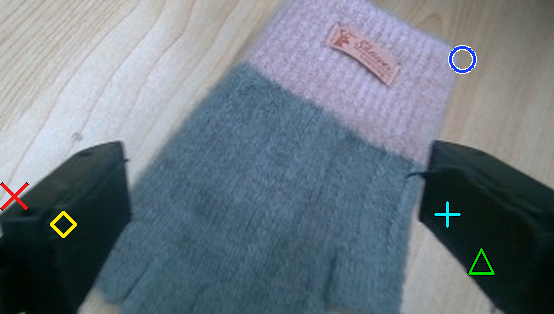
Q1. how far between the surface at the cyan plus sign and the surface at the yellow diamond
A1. about 85 millimeters

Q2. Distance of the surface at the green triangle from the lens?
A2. about 81 millimeters

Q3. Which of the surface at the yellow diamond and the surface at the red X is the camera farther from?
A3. the surface at the red X

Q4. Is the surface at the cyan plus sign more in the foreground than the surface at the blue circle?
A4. yes

